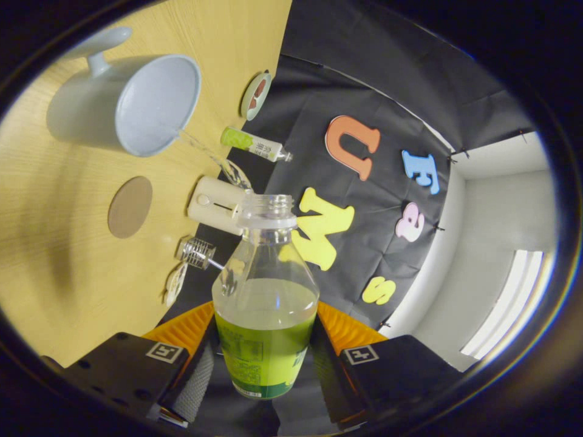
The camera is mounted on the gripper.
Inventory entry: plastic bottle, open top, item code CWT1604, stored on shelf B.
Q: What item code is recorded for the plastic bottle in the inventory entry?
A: CWT1604
Q: Depth reading at pixel (180, 180) (inches)? Leave out the unit.
A: 15.3
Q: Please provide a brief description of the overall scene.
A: A gripper holds an open, transparent bottle with green on its lower part, while clear liquid streams toward it from a tilted pale mug. Several small items lie nearby, and colourful letters are arranged on dark material in the background. The view is strongly curved, as if taken through a fisheye lens.
Q: What distance separates pixel (406, 325) from the camera (inches)? Leave out the unit.
A: 44.0
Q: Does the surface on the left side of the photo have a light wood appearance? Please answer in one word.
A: Yes
Q: What's the distance to the cup @ (129, 103) from the camera position (inches)? Leave out the unit.
A: 3.5
Q: Where along the depth axis is the uncapped bottle @ (265, 304), counting from the camera (inches)? Leave out the unit.
A: 3.4
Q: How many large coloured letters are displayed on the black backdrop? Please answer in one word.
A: Five
